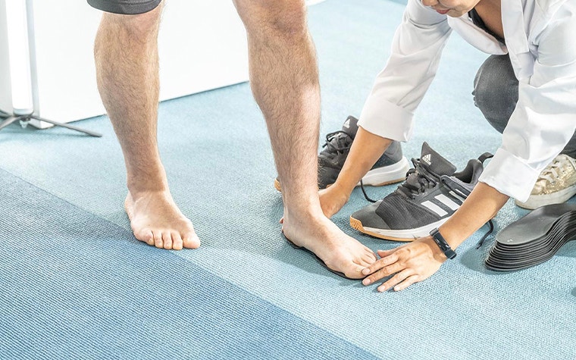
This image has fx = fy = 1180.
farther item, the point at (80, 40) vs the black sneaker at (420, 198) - The point at (80, 40)
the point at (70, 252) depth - 2.17 meters
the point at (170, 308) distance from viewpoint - 2.04 meters
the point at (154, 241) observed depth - 2.21 meters
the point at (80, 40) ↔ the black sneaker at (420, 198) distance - 0.92 meters
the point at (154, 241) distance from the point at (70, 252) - 0.16 meters
